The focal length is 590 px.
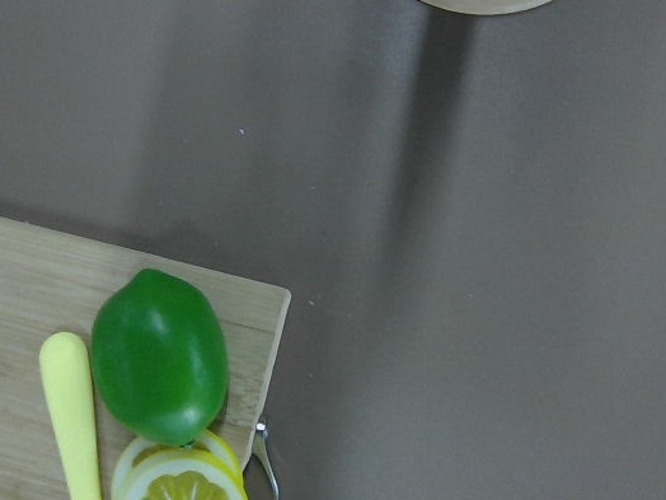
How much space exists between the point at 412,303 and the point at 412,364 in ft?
0.097

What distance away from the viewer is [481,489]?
0.930 ft

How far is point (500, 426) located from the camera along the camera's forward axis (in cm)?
28.4

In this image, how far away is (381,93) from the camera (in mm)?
291

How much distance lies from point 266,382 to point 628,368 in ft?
0.569

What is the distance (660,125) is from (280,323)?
0.688 ft

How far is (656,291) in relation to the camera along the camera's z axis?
283mm

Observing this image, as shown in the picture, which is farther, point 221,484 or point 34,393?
point 34,393

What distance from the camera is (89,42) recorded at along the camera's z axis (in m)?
0.299

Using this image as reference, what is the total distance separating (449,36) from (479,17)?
0.060ft

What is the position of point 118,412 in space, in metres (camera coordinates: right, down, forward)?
(-0.085, 0.064, 0.237)

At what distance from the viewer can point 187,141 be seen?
295mm

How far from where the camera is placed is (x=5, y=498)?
277mm

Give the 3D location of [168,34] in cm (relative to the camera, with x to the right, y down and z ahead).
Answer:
(-8.4, -10.9, 29.7)

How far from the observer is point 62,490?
27.6 cm

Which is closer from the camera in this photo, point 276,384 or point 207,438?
point 207,438

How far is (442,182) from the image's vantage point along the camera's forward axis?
28.9 cm

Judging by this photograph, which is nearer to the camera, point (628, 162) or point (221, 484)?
point (221, 484)

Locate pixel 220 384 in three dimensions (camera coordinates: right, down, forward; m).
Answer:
(-0.046, 0.055, 0.244)

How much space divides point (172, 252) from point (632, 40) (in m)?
0.253

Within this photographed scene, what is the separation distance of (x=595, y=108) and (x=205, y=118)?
0.195 metres
